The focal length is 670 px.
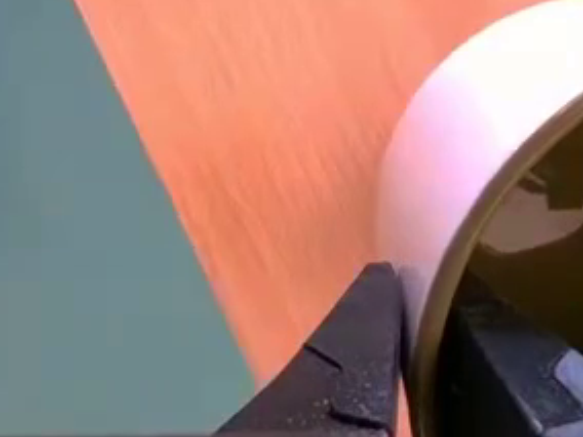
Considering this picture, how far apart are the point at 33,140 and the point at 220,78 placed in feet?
0.577

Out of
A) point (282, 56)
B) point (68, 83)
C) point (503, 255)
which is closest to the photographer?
point (503, 255)

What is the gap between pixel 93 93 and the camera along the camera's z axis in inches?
12.59

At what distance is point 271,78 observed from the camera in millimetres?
177

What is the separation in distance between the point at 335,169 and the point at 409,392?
0.099 m

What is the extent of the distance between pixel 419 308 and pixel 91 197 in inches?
10.43

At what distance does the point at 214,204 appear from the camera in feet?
0.590

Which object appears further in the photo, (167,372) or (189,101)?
(167,372)

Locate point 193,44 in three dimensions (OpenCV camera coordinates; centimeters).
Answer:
(-2.5, -4.5, 17.5)

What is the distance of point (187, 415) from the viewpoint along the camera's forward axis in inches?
13.40

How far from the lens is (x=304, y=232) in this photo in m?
0.181

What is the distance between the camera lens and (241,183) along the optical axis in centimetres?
18.0

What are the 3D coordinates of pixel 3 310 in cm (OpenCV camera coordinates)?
(-13.3, 4.3, 33.0)

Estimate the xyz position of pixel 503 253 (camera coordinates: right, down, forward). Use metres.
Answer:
(0.051, 0.008, 0.155)

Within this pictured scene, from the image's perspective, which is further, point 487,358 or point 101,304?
point 101,304

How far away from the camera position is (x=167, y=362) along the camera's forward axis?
1.105 ft

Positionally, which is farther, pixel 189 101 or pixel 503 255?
pixel 189 101

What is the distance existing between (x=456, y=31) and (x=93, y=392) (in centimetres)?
25.1

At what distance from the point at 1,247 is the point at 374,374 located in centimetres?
29.4

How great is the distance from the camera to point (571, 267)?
0.152 metres

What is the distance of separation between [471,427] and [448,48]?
4.83 inches

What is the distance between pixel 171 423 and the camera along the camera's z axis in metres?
0.340

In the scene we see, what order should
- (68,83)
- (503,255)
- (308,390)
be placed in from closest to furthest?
(308,390) → (503,255) → (68,83)
